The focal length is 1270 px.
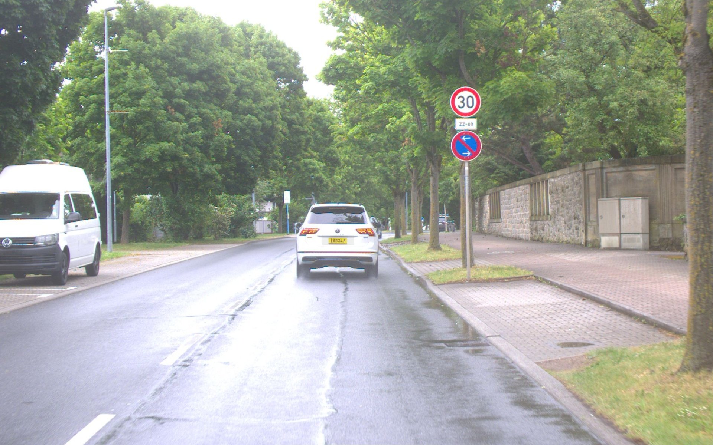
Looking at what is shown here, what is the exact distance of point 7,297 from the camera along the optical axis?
20257 millimetres

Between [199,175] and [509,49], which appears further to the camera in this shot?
[199,175]

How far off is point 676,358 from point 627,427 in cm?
309

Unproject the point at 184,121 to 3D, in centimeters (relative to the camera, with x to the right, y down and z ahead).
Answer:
(-677, -384, 5064)

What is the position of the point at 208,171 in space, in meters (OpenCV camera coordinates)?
(-5.99, -1.92, 52.48)

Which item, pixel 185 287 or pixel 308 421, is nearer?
pixel 308 421

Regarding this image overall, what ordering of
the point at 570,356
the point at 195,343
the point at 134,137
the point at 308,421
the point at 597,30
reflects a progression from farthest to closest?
the point at 134,137 > the point at 597,30 > the point at 195,343 > the point at 570,356 > the point at 308,421

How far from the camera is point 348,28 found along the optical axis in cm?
3740

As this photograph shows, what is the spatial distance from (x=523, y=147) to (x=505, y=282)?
41.4 metres

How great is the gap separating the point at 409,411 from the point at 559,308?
28.6 feet

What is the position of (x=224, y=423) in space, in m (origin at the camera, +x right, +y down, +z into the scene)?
(-0.92, 1.44, 8.97)

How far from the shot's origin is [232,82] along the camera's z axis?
5405 centimetres

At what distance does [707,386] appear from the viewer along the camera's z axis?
30.4 ft

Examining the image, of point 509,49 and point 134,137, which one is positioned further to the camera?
point 134,137

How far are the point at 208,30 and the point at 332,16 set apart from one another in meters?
17.1

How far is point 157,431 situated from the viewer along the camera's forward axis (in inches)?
339

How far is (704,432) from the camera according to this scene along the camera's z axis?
790 centimetres

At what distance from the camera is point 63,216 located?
2502cm

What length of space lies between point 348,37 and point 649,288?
1975 centimetres

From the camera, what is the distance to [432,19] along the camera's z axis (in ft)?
89.0

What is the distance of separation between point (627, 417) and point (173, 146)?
140ft

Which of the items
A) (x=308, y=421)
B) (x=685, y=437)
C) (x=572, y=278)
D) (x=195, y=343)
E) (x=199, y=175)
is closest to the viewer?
(x=685, y=437)

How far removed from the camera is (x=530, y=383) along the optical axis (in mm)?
11059
